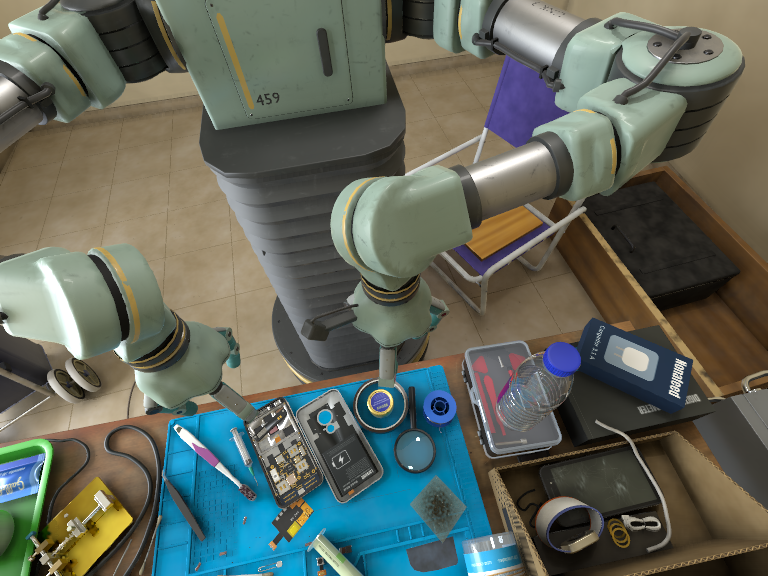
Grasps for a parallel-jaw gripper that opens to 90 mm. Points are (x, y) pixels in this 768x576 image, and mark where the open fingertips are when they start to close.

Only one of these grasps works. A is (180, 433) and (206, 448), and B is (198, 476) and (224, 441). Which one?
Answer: B

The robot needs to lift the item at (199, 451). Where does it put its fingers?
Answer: [[200, 465], [217, 445]]

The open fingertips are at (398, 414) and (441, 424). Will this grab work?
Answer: No

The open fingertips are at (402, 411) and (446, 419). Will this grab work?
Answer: No

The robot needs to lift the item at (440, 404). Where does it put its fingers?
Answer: [[417, 403], [460, 417]]

